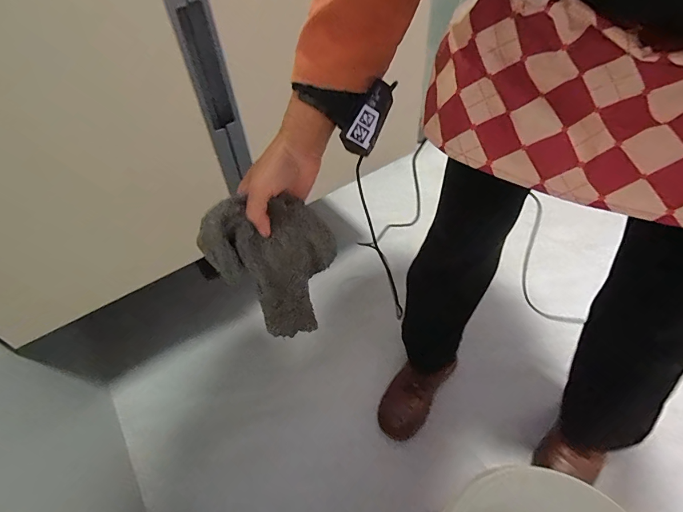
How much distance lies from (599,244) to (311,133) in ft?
3.27

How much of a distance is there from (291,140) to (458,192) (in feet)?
0.92

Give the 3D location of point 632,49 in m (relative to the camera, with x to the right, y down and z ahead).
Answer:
(0.257, -0.183, 0.336)

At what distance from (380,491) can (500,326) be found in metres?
0.44

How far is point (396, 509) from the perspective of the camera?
2.380 ft

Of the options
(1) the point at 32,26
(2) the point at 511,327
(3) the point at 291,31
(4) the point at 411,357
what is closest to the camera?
(1) the point at 32,26

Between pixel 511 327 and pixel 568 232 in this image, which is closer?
pixel 511 327

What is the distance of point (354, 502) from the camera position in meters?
0.75

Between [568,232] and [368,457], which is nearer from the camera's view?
[368,457]

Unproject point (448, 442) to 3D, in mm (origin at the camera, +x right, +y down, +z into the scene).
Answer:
(220, 384, 782)

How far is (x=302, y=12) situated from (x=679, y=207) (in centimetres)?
49.8

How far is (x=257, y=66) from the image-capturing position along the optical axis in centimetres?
51.8

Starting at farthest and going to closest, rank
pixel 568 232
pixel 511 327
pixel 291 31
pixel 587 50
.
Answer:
pixel 568 232 > pixel 511 327 > pixel 291 31 > pixel 587 50

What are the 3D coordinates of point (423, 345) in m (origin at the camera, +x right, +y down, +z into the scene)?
(0.151, 0.166, 0.706)

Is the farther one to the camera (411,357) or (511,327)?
(511,327)

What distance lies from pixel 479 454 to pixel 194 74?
2.682 ft

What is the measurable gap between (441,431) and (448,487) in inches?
4.14

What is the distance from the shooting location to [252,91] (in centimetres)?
52.8

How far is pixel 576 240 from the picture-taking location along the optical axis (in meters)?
1.08

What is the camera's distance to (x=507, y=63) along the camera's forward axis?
38.9 cm

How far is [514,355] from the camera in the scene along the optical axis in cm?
85.1

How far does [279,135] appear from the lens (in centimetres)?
37.4

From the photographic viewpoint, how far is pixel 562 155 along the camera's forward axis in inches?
16.13
